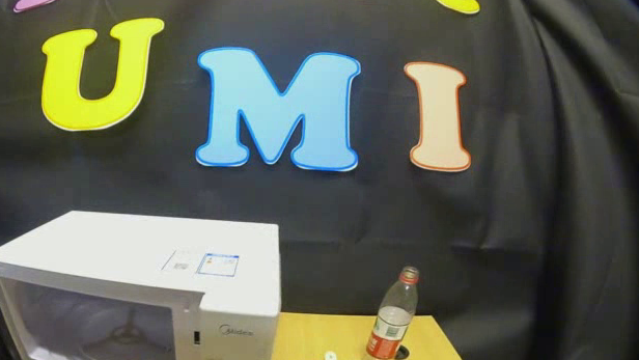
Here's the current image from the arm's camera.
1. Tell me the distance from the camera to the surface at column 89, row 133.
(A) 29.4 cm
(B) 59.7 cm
(B)
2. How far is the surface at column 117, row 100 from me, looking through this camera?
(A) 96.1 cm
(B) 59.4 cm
(B)
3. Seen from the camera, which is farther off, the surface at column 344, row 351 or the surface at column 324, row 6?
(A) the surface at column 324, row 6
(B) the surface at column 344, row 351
(A)
